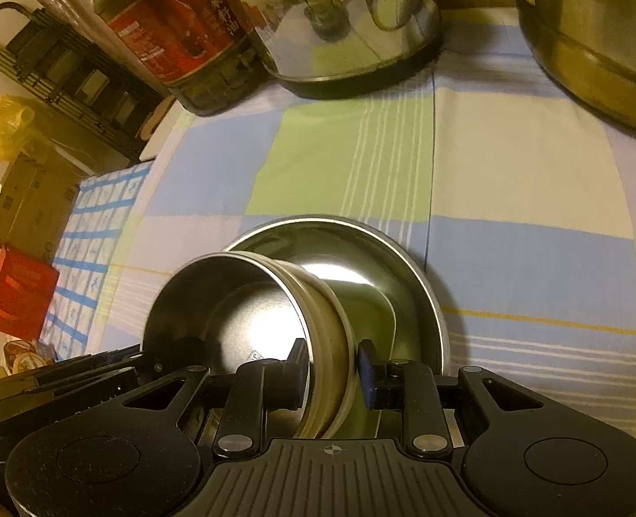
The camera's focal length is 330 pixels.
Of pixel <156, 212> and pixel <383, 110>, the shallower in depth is pixel <383, 110>.
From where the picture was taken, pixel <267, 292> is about 175 millimetres away.
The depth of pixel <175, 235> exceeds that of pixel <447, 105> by 78 millimetres.
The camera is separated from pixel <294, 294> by 128 millimetres.
